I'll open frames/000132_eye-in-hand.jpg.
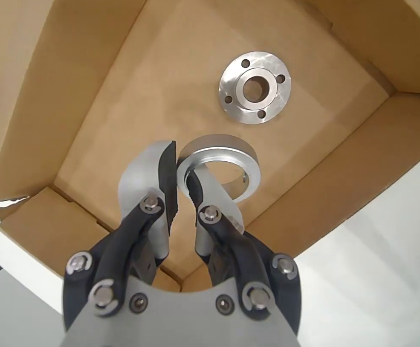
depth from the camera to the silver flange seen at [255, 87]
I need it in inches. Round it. 7 in
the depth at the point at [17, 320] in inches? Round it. 17 in
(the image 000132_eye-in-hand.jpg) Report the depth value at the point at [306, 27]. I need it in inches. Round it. 6 in
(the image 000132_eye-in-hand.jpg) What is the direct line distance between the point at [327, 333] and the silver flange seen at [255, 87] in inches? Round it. 13 in
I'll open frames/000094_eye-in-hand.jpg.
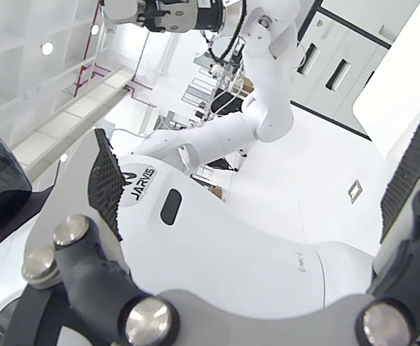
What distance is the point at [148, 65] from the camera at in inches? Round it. 237 in
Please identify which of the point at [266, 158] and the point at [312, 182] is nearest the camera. The point at [312, 182]
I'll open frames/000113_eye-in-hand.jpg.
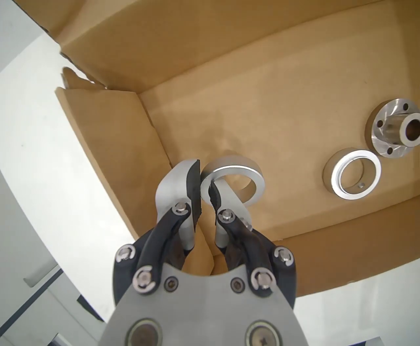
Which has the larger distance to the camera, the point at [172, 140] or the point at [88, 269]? The point at [88, 269]
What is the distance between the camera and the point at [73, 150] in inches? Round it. 7 in
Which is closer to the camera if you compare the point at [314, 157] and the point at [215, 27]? The point at [215, 27]
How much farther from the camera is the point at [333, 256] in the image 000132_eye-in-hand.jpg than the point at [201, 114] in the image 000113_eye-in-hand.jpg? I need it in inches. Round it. 3 in
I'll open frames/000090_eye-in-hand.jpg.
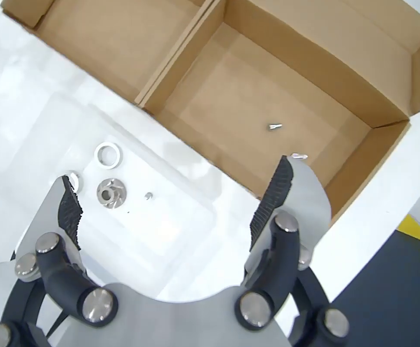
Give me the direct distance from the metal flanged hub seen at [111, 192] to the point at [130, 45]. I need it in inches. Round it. 10 in
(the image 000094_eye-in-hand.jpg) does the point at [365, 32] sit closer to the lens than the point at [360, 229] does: Yes
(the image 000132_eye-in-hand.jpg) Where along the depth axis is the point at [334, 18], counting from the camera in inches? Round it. 6 in
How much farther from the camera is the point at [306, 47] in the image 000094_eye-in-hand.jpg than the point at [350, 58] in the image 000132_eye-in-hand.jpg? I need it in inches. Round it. 33 in
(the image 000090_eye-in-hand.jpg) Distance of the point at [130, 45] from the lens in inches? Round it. 14 in
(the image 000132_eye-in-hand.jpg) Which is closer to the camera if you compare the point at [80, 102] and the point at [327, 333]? The point at [80, 102]
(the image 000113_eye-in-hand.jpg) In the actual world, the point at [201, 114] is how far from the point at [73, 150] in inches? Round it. 6 in
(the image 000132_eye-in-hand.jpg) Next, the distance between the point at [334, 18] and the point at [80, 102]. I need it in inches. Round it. 8 in
